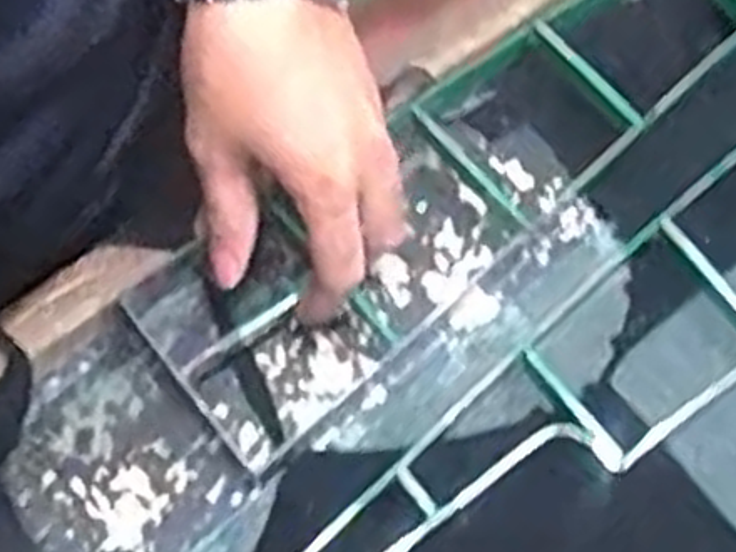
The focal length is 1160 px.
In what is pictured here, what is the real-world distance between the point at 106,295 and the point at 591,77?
0.829ft

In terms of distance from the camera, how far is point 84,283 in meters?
0.527

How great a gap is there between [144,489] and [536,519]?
172 mm

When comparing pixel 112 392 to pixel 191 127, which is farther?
pixel 112 392

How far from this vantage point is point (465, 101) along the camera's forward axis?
1.940ft

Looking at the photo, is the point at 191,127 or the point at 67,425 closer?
the point at 191,127

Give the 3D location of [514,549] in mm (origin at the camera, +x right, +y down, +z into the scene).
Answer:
(60, 113, 475)

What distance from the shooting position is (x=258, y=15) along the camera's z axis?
1.420ft

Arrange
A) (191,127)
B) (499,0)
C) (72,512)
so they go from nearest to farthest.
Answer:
(191,127) → (72,512) → (499,0)

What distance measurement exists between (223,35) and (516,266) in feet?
0.651

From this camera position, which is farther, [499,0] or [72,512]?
[499,0]

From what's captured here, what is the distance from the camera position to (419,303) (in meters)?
0.544

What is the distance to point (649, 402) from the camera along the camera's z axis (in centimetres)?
51.9

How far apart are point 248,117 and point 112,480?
0.178m

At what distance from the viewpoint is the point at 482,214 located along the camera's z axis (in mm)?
571

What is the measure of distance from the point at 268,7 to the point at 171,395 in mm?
190

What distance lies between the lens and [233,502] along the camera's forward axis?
1.679 feet

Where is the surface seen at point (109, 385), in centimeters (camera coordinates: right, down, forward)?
(-11.6, 4.9, 53.3)

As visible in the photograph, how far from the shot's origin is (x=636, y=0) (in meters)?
0.614

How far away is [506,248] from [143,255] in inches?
6.77

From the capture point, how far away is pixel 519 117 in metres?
0.588

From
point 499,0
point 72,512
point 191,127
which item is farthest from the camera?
point 499,0

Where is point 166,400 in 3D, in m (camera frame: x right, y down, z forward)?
(-0.090, 0.056, 0.531)
